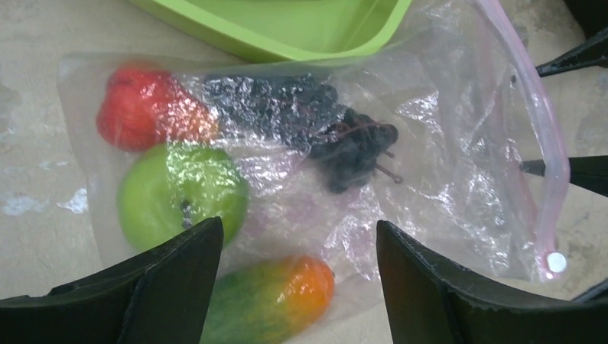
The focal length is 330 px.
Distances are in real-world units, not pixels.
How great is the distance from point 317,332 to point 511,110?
8.82 inches

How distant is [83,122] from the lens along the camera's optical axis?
0.793 ft

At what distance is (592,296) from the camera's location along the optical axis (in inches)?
13.36

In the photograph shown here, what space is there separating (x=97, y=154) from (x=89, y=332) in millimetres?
216

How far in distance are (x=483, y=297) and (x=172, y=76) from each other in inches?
8.07

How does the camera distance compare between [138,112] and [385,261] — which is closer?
[385,261]

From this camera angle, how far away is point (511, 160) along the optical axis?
0.227 meters

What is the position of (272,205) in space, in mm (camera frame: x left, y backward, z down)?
(25, -267, 27)

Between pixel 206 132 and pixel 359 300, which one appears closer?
pixel 206 132

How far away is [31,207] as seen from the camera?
23.0 cm

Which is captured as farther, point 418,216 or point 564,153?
point 418,216

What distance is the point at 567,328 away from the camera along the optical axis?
0.136 ft

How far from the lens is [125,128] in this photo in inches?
7.95

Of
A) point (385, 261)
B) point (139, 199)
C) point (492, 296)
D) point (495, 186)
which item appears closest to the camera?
point (492, 296)

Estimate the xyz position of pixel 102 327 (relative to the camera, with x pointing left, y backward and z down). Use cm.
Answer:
(4.0, -6.5, 3.1)

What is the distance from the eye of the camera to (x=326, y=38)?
28.7 cm

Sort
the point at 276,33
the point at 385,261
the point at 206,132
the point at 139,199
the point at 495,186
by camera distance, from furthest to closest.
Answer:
the point at 276,33, the point at 495,186, the point at 206,132, the point at 139,199, the point at 385,261

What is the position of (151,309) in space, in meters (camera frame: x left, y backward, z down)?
(0.039, -0.085, 0.035)

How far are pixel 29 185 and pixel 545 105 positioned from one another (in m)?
0.358

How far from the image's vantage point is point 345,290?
10.87 inches

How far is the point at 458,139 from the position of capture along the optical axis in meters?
0.226

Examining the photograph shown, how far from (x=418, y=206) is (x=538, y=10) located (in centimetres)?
26.8

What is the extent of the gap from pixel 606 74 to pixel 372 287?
0.373m
